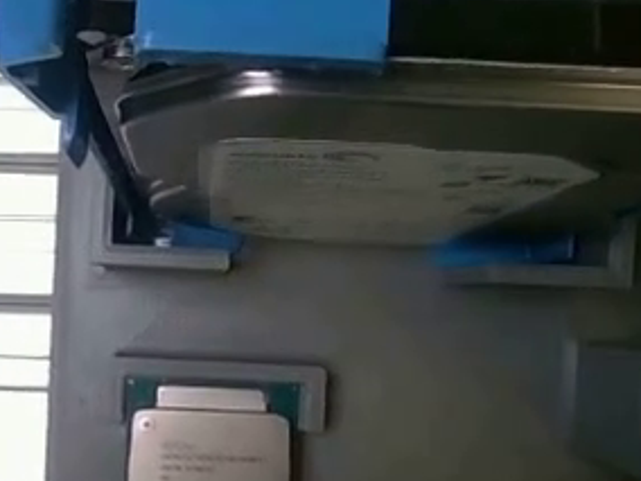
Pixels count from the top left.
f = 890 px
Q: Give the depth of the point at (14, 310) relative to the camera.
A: About 9.6 inches
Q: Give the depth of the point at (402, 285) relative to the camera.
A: About 9.8 inches
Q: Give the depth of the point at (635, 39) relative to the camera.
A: About 4.1 inches
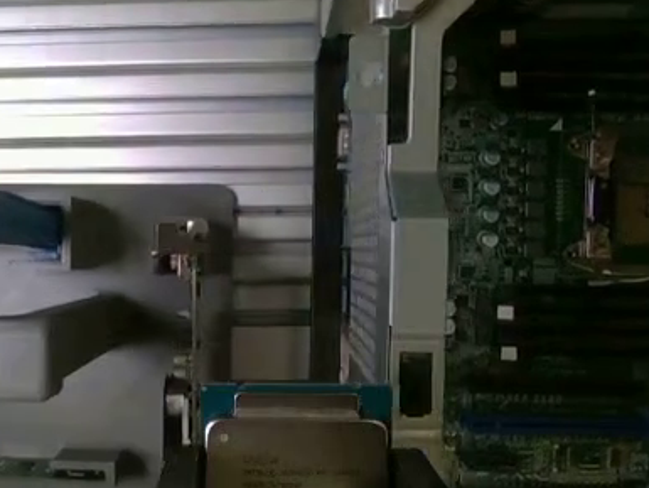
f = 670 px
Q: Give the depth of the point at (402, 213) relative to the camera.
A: About 8.0 inches
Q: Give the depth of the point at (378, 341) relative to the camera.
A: About 8.6 inches
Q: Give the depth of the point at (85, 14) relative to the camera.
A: About 14.3 inches
